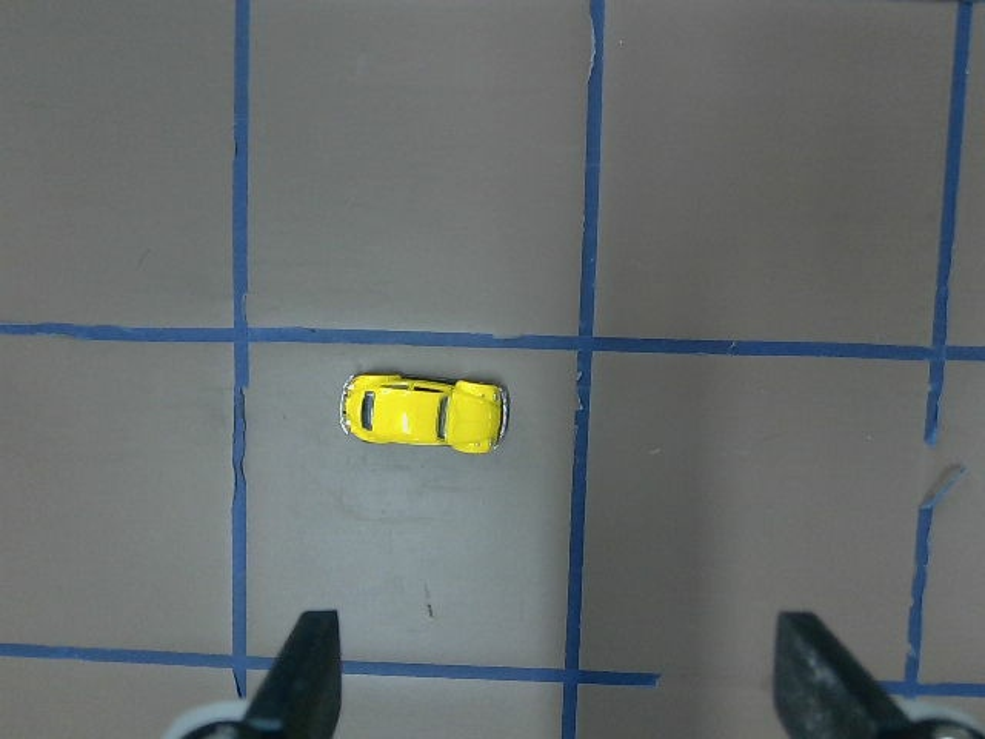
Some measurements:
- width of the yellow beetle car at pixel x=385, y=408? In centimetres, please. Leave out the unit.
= 4.4
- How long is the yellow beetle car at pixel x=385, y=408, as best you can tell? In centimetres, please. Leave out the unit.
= 11.4
